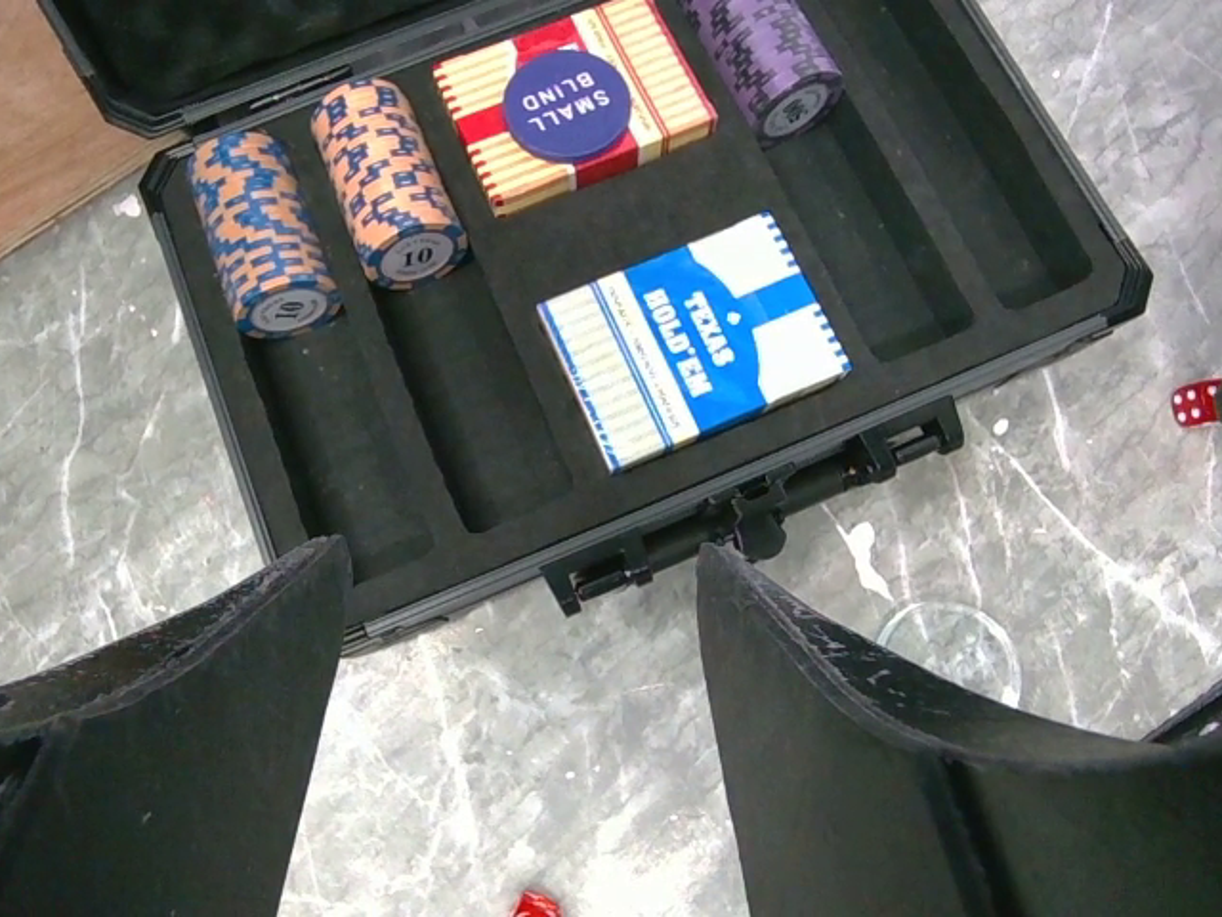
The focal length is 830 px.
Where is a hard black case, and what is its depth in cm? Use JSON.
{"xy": [401, 421], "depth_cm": 29.1}
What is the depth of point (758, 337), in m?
0.284
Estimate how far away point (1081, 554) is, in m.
0.344
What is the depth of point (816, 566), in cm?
34.4
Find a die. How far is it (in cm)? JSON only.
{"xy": [1194, 405], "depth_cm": 34.4}
